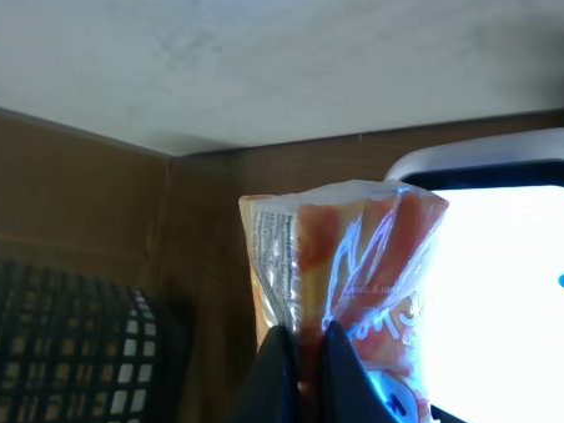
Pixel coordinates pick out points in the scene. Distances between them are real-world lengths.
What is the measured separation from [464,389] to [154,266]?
0.695 meters

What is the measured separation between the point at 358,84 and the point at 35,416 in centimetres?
47.5

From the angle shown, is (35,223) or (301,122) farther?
(35,223)

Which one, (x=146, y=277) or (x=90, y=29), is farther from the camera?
(x=146, y=277)

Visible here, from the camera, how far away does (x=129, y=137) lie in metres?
0.727

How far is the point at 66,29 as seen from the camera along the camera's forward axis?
256 mm

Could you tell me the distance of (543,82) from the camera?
169 millimetres

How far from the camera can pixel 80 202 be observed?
773 mm

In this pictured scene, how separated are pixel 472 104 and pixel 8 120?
764 mm

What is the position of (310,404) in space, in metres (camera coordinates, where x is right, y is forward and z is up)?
(0.005, 0.077, -0.037)

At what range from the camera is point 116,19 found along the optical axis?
22.3cm

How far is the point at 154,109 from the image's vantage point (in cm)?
42.8

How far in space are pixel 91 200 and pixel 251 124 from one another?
51.9 centimetres

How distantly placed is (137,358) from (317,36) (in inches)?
18.02

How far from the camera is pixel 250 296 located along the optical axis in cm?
42.0

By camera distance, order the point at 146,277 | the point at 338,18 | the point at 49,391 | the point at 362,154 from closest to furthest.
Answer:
the point at 338,18, the point at 362,154, the point at 49,391, the point at 146,277

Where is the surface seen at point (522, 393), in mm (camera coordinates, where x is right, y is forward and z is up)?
(102, 167, -77)

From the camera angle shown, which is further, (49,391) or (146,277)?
(146,277)

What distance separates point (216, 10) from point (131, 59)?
12.7 cm

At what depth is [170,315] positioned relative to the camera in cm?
58.0

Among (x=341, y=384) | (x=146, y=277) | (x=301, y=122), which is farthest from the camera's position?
(x=146, y=277)

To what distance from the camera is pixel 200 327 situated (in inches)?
20.35

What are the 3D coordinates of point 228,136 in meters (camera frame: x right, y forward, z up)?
(-0.062, 0.482, 0.089)
